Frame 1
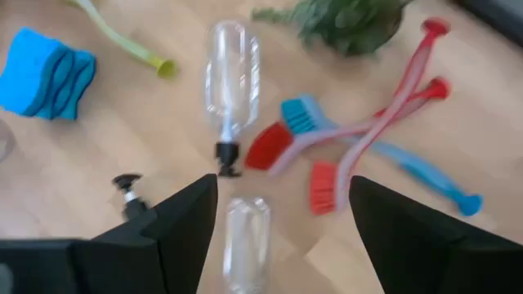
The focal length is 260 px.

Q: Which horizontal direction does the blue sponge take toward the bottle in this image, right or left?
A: right
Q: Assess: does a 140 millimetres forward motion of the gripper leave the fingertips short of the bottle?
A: yep
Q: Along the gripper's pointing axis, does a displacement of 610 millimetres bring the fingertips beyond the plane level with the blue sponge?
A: yep
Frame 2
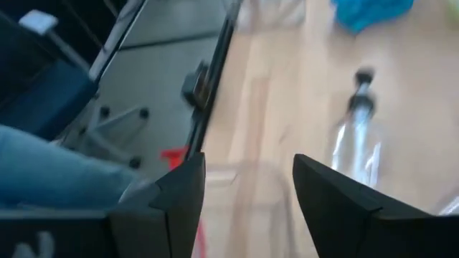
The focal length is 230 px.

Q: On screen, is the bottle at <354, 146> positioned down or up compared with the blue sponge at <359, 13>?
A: down
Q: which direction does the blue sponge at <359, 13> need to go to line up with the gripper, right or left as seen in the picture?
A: left
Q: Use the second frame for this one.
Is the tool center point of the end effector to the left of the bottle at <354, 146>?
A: yep
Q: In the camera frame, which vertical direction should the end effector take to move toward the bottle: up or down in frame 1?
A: up
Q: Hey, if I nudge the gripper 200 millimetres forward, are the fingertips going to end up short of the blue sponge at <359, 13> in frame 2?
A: yep
